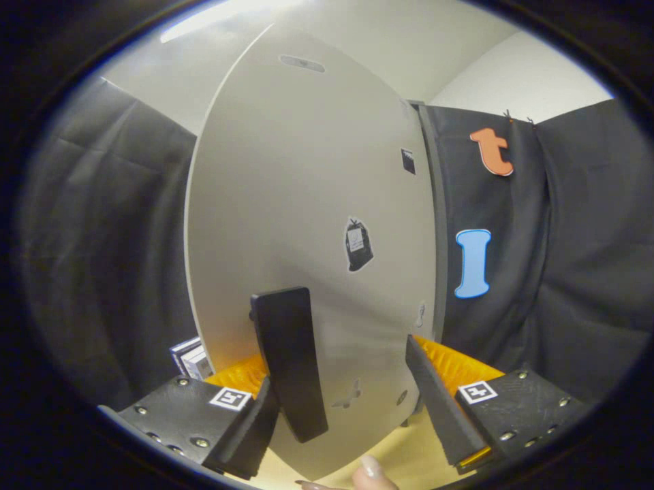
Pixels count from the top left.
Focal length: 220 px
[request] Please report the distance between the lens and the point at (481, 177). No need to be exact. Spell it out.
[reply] Seventy-one centimetres
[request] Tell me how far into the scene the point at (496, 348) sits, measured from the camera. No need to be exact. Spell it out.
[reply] Seventy-one centimetres
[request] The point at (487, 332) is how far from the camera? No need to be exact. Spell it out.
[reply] Seventy-two centimetres
